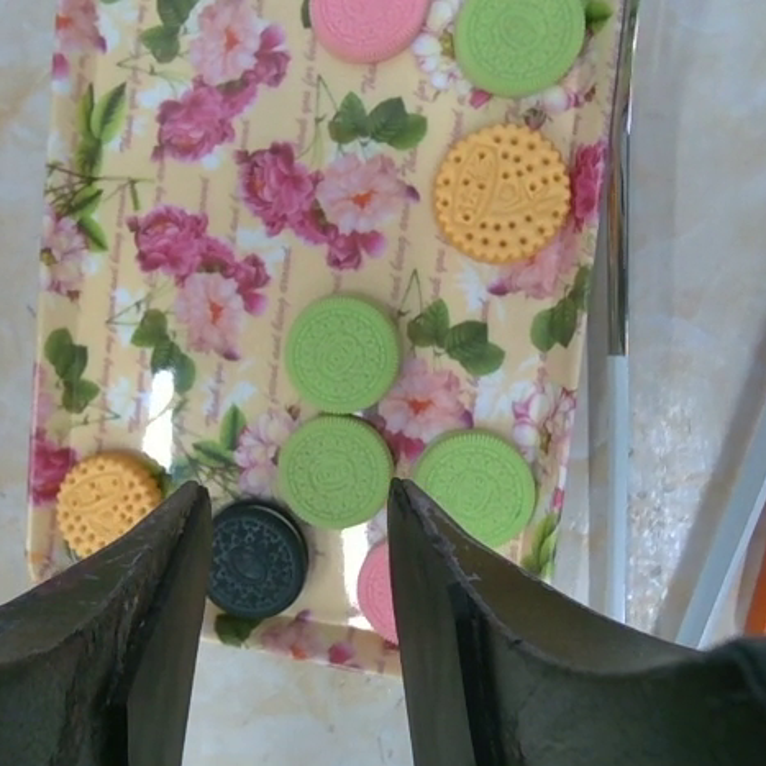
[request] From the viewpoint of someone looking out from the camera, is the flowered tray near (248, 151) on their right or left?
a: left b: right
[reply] a
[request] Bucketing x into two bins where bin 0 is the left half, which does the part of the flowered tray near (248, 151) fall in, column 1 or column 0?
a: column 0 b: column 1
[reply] a
